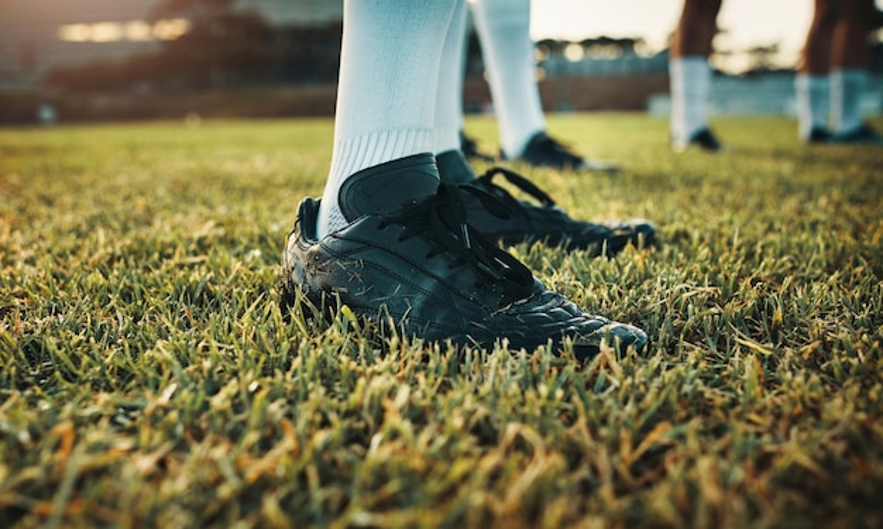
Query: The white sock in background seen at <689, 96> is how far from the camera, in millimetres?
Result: 2393
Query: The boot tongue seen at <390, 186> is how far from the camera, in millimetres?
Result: 659
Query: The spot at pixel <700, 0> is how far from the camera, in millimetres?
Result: 2331
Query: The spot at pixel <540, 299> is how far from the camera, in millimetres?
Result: 628
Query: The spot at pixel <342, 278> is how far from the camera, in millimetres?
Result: 650
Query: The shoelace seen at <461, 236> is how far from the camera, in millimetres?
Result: 631
